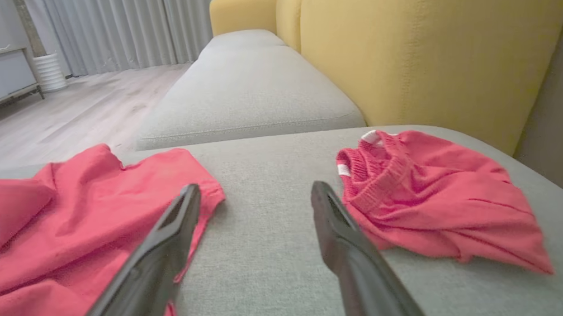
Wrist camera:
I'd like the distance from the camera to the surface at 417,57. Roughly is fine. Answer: The distance between the lens and the surface at 417,57 is 53 cm.
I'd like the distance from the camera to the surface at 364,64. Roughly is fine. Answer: The distance between the lens and the surface at 364,64 is 68 cm.
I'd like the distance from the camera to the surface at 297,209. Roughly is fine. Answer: The distance between the lens and the surface at 297,209 is 28 cm.
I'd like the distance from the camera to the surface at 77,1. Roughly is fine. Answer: The distance between the lens and the surface at 77,1 is 302 cm.
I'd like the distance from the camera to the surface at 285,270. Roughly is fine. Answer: The distance between the lens and the surface at 285,270 is 22 cm.
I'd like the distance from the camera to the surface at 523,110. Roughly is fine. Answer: The distance between the lens and the surface at 523,110 is 59 cm.
